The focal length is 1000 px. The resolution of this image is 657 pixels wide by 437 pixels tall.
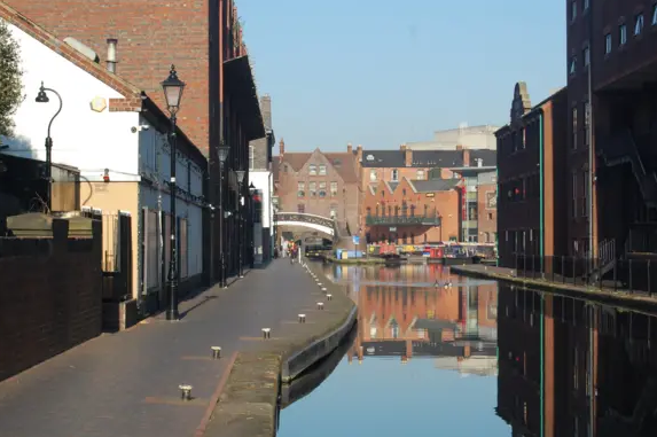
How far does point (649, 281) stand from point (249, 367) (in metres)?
23.8

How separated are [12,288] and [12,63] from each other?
8.46 metres

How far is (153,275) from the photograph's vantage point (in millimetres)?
25378

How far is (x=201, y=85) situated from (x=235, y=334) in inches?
824

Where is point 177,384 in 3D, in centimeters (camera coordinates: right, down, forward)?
(-194, 213, 1281)

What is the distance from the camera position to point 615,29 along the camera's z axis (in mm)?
44776

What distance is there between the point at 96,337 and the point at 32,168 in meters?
5.86

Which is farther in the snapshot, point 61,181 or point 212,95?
point 212,95

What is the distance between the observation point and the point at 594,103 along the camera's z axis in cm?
4764

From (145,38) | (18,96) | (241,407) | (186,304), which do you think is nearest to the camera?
(241,407)

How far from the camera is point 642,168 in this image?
41.4 meters

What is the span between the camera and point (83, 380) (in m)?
13.1

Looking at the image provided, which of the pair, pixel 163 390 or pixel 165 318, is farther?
pixel 165 318

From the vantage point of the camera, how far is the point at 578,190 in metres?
51.2

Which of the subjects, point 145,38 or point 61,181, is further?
point 145,38

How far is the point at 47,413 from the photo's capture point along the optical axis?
10622 millimetres

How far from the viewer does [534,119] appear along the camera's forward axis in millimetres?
61514

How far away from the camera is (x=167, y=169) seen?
96.0 feet

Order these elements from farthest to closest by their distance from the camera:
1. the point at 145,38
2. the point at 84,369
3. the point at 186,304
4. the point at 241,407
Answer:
the point at 145,38
the point at 186,304
the point at 84,369
the point at 241,407

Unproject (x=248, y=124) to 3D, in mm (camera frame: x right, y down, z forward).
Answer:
(-5248, -6147, 65486)

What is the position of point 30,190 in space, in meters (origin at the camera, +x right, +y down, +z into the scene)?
(-6.74, -0.62, 22.59)

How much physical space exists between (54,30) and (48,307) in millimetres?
26706

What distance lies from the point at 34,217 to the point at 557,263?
122ft
